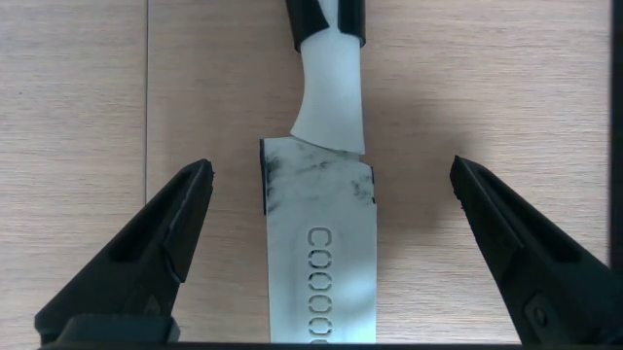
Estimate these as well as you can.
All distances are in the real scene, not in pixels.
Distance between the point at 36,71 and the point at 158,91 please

It's about 6.0 cm.

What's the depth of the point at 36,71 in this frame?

Estimated at 15.3 cm.

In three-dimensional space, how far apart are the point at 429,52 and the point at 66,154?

Looks like 18.0 cm.

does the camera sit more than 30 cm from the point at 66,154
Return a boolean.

false

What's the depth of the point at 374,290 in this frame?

The camera is 13.4 cm from the point at 374,290.

